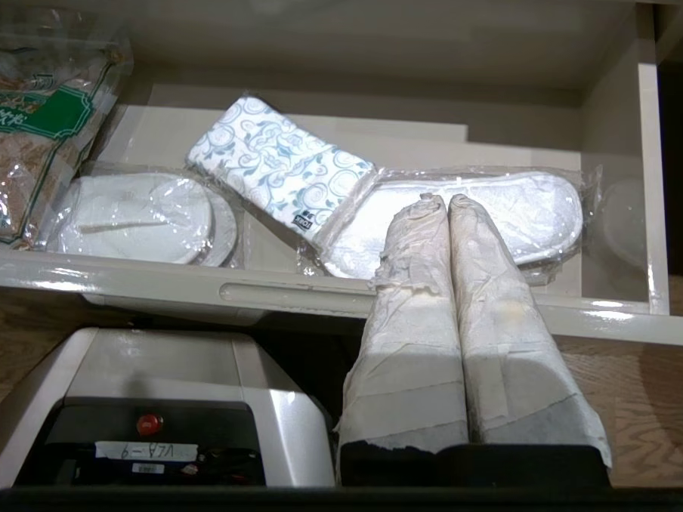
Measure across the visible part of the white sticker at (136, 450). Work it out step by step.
Real size ≈ 12.7 cm
Edge pixels: (96, 449), (196, 453)
Size in pixels = √((196 − 96)² + (453 − 449)²) = 100 px
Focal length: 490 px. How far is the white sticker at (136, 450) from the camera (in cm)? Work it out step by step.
Distance = focal length × real size ÷ size in pixels = 490 × 12.7 ÷ 100 = 62.2 cm
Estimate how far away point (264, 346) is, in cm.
64.6
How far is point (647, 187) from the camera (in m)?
0.385
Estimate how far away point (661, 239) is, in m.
0.378
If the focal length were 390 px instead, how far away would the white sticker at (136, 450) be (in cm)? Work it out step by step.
Distance = focal length × real size ÷ size in pixels = 390 × 12.7 ÷ 100 = 49.5 cm
